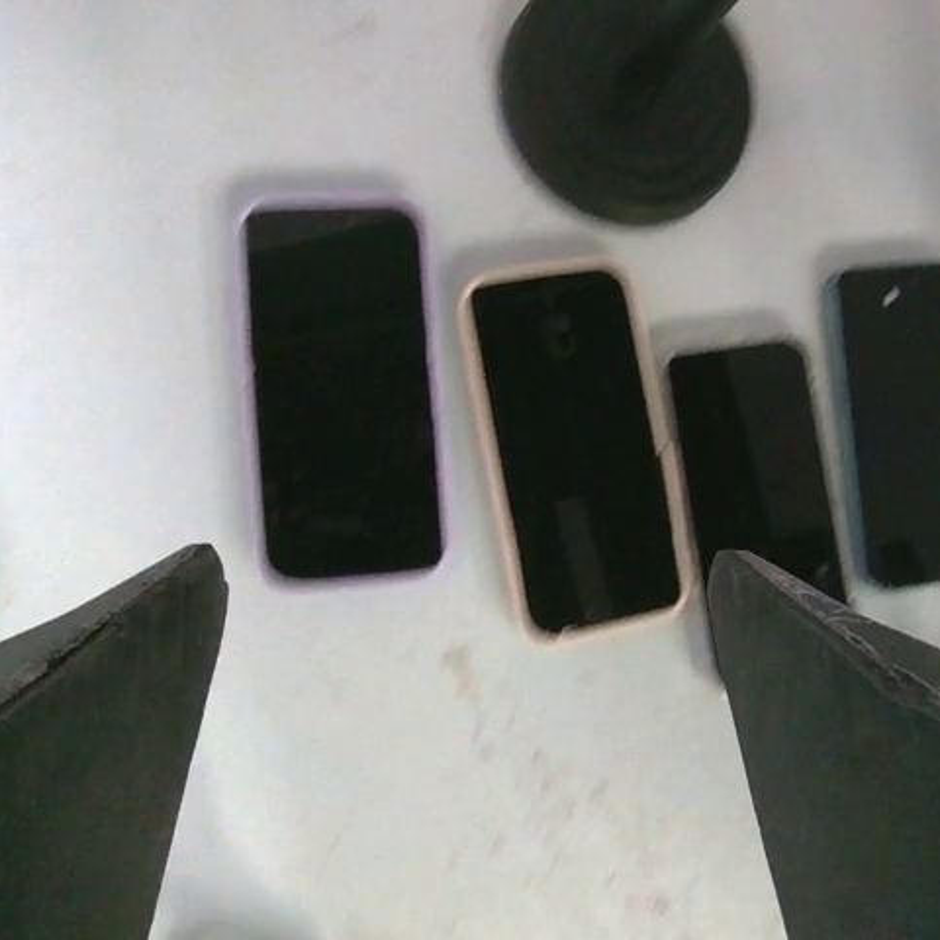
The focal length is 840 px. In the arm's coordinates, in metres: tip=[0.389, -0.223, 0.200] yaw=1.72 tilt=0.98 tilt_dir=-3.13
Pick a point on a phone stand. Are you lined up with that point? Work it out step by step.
Phone stand: at (621, 73)
Spot straight below the gripper: (369, 554)
Offset right in the picture ≈ 0.101 m
Offset up in the picture ≈ 0.198 m
Picture right, in the arm's axes = (cos(yaw), sin(yaw)) = (cos(1.72), sin(1.72)) = (-0.149, 0.989)
Picture up, in the arm's axes = (-sin(yaw), cos(yaw)) = (-0.989, -0.149)
Move = offset right × picture right + offset up × picture up = 0.101 × (-0.149, 0.989) + 0.198 × (-0.989, -0.149) = (-0.211, 0.070) m
New position = tip + move = (0.389, -0.223) + (-0.211, 0.070) = (0.178, -0.153) m
Length of the move = √((-0.211)² + 0.070²) = 0.222 m
Lined up (within 0.02 m)? 0.222 ≥ 0.02, so no
